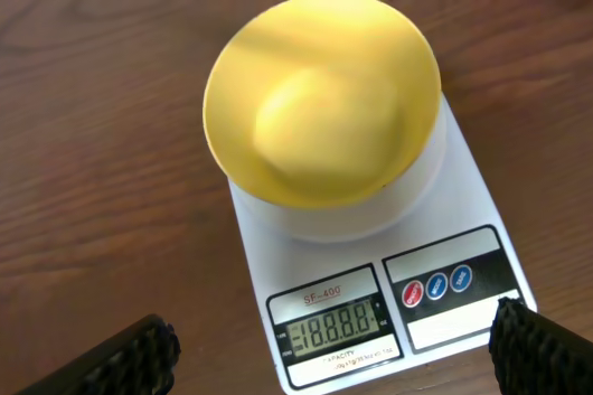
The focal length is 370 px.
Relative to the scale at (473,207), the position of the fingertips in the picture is lower.
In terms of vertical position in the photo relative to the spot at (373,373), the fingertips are further up.
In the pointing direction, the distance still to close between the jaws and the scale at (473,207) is 12 cm.
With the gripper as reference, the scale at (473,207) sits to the right.
